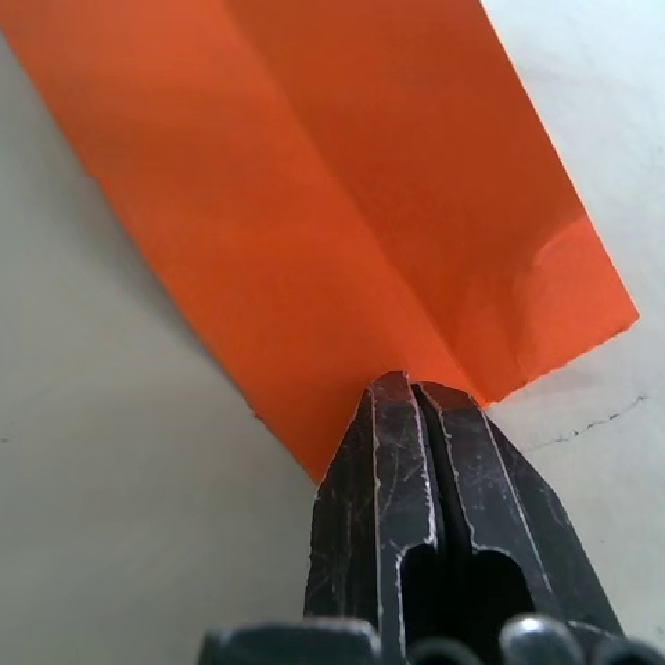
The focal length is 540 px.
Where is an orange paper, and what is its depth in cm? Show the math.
Pixel: (335, 176)
Endpoints: (145, 255), (504, 54)
Size in pixels = sqrt((504 - 145)^2 + (255 - 54)^2) = 411 px
Actual size: about 8.1 cm
Depth = focal length * actual size / size in pixels = 540 * 8.1 / 411 = 10.6 cm
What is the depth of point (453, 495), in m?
0.06
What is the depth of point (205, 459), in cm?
9.1
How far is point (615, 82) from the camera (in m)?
0.20
